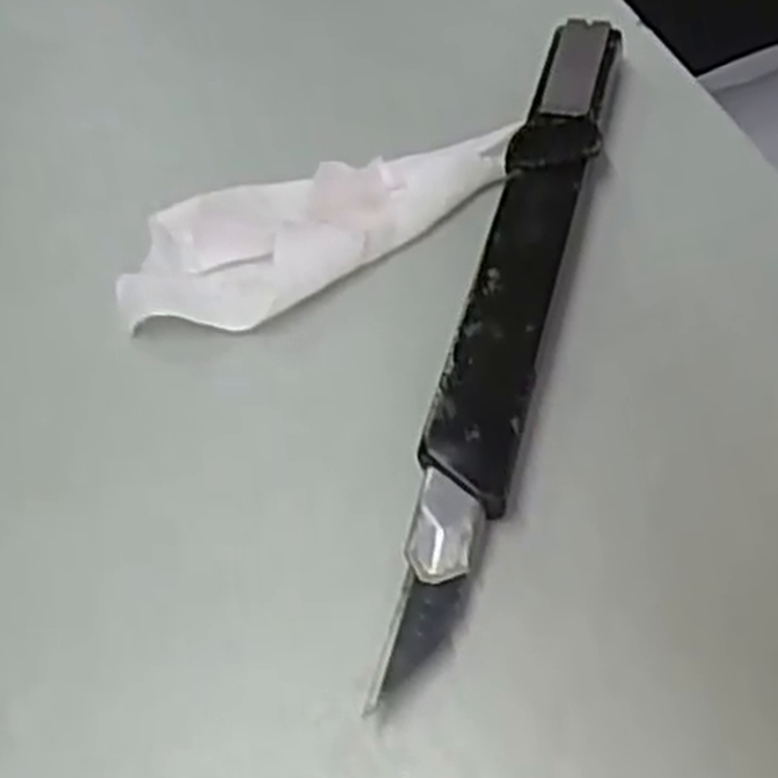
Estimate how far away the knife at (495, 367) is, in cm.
18.9
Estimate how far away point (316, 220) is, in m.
0.200
